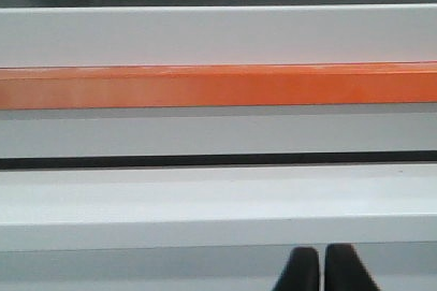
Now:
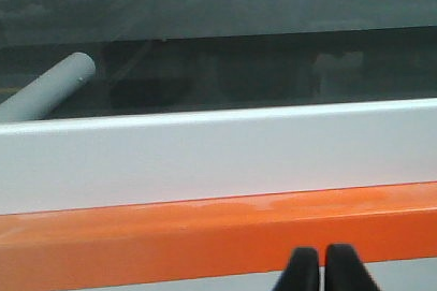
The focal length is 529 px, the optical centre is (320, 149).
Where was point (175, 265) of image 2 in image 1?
[271, 92]
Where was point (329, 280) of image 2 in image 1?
on the gripper
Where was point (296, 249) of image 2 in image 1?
on the gripper
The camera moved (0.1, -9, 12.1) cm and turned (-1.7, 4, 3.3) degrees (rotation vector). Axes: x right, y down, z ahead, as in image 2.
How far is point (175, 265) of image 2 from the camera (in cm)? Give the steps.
Same point in image 1: (271, 92)
Lens distortion: small
With the camera's turn undone = (271, 92) rotated by (1.7, -4, -3.3) degrees = (230, 79)
Parallax in y = 79 − 265 = -186 px
Pixels from centre = 79 − 149 = -70 px
Depth = (focal length × move down − pixels from centre × move ahead) / parallax = (529 × (-9) − (-70) × 12.1) / (-186) = (-4761 − (-847)) / (-186) = -3914 / (-186) = 21.0 cm
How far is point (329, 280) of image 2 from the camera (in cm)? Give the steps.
Same point in image 1: it moves with the camera, so can't triangulate
Estimated depth ≈ 9.9 cm
